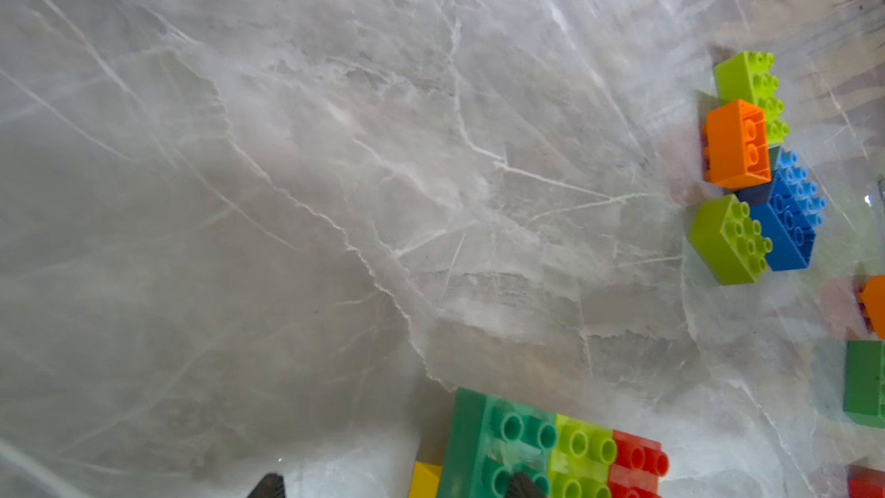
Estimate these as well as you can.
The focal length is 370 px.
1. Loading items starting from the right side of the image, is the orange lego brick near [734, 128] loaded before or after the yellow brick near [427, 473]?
before
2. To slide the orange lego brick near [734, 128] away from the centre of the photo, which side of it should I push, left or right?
left
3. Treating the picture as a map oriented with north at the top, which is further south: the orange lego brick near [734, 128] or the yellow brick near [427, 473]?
the yellow brick
